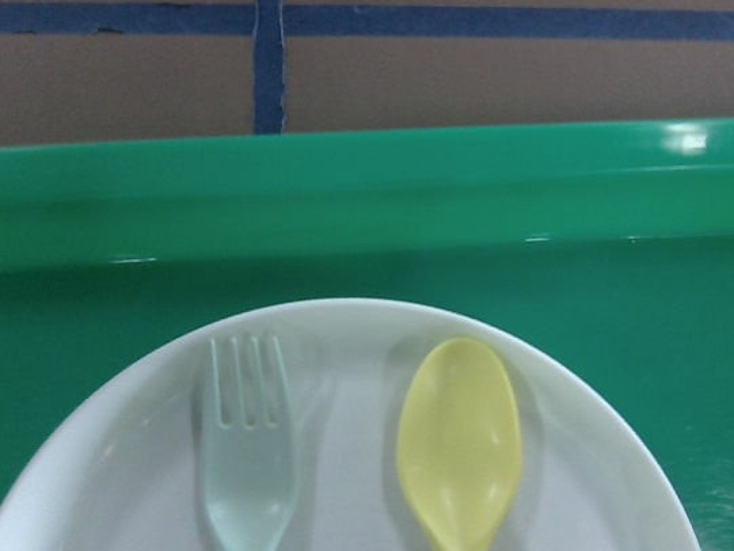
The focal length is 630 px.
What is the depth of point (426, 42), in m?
0.191
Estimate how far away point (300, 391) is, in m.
0.172
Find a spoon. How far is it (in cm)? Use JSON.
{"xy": [460, 441], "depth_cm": 16.7}
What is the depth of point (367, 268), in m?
0.183
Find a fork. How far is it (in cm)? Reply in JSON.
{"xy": [247, 462], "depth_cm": 16.6}
